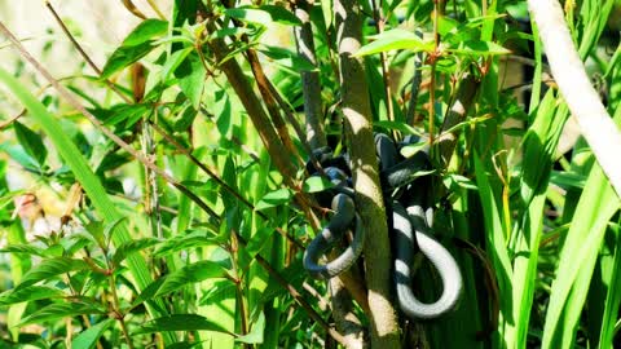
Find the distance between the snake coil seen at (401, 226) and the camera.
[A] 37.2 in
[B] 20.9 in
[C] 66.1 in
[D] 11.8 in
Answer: C
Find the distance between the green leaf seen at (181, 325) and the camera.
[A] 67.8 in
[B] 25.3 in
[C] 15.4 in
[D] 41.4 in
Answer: A
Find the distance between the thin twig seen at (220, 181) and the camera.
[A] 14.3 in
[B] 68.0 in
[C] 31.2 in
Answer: B
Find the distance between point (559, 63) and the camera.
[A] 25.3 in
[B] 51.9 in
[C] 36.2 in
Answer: B
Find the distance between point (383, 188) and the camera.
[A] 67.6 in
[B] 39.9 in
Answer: A
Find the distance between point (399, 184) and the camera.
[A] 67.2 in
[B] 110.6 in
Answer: A
